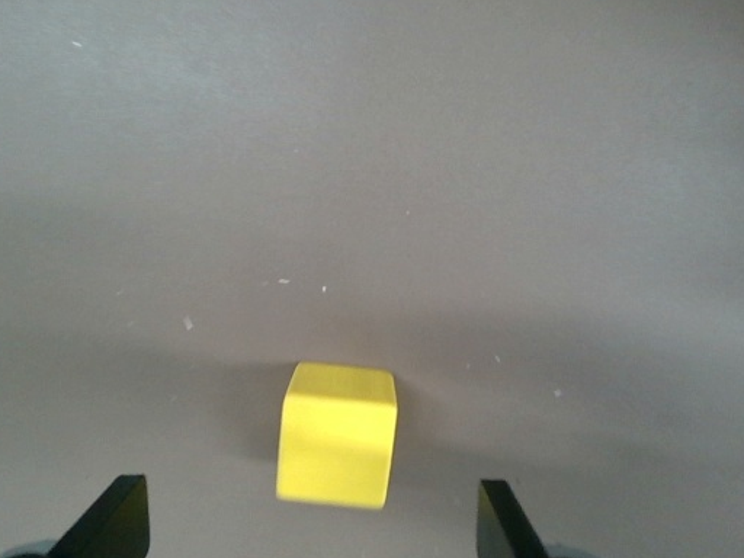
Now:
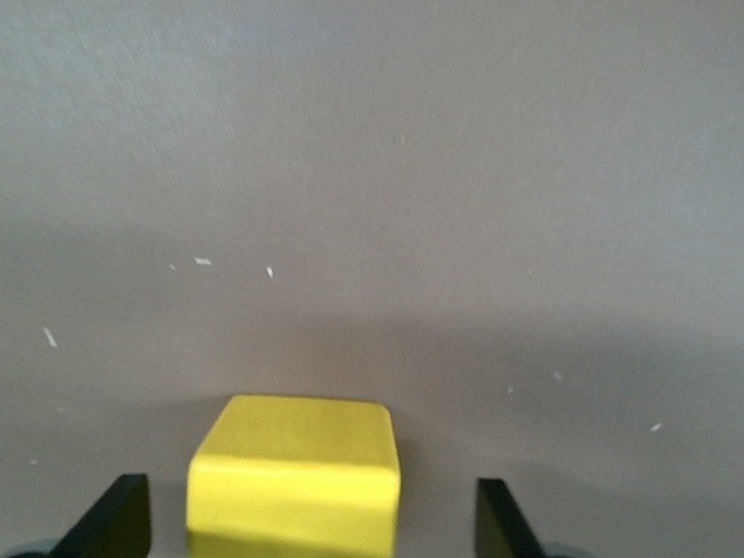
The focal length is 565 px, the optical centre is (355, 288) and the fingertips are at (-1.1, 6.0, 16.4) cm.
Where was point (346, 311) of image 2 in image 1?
[370, 313]
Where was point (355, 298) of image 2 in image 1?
[376, 305]
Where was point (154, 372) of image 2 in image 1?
[250, 347]
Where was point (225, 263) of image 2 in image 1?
[297, 283]
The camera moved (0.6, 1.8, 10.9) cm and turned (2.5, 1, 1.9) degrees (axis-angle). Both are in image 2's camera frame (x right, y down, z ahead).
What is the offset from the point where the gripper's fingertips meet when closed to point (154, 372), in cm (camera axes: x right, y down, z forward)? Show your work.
Same point in image 1: (250, 347)
Lens distortion: small
With the camera's turn undone = (250, 347) rotated by (-2.5, -1, -1.9) degrees = (242, 376)
Shift in x = 242 − 154 = 88 px
Pixels from centre = 242 − 355 = -113 px
Depth = (focal length × move right − pixels from centre × move ahead) ÷ shift = (565 × 0.6 − (-113) × 10.9) ÷ 88 = (339 − (-1231.7)) ÷ 88 = 1570.7 ÷ 88 = 17.8 cm
Right of the camera = (x − centre x) × depth ÷ focal length = (154 − 355) × 17.8 ÷ 565 = -6.3 cm
Down from the camera = (y − centre y) × depth ÷ focal length = (372 − 288) × 17.8 ÷ 565 = 2.6 cm
From the fingertips = (right, down, depth) − fingertips = (-6.3, 2.6, 17.8) − (-1.1, 6.0, 16.4) = (-5.2, -3.4, 1.4) cm
Between the fingers? no
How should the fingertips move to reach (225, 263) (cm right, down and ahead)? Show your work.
Same point in image 1: (297, 283)
Lens distortion: small
With the camera's turn undone = (297, 283) rotated by (-2.5, -1, -1.9) degrees = (287, 310)
Shift in x = 287 − 225 = 62 px
Pixels from centre = 287 − 355 = -68 px
Depth = (focal length × move right − pixels from centre × move ahead) ÷ shift = (565 × 0.6 − (-68) × 10.9) ÷ 62 = (339 − (-741.2)) ÷ 62 = 1080.2 ÷ 62 = 17.4 cm
Right of the camera = (x − centre x) × depth ÷ focal length = (225 − 355) × 17.4 ÷ 565 = -4.0 cm
Down from the camera = (y − centre y) × depth ÷ focal length = (263 − 288) × 17.4 ÷ 565 = -0.8 cm
From the fingertips = (right, down, depth) − fingertips = (-4.0, -0.8, 17.4) − (-1.1, 6.0, 16.4) = (-2.9, -6.8, 1.0) cm
Between the fingers? no
